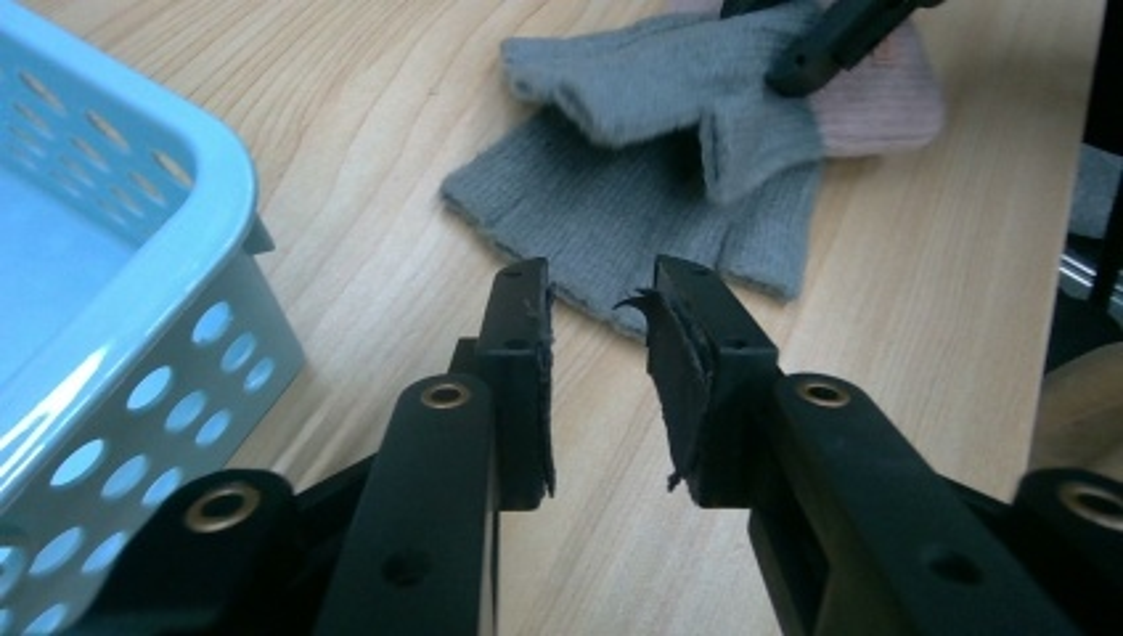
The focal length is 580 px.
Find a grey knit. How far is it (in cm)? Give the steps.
Pixel: (597, 205)
Opposite edges: (449, 198), (820, 154)
Span in the image = sqrt((820 - 449)**2 + (198 - 154)**2) = 374 px
Real span ~ 13.1 cm
Distance from the camera = focal length * real span / span in the image = 580 * 13.1 / 374 = 20.3 cm
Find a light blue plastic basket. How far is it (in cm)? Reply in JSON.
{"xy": [157, 377], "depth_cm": 9.9}
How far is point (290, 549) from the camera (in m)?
0.06
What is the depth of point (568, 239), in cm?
18.3
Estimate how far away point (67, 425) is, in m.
0.07
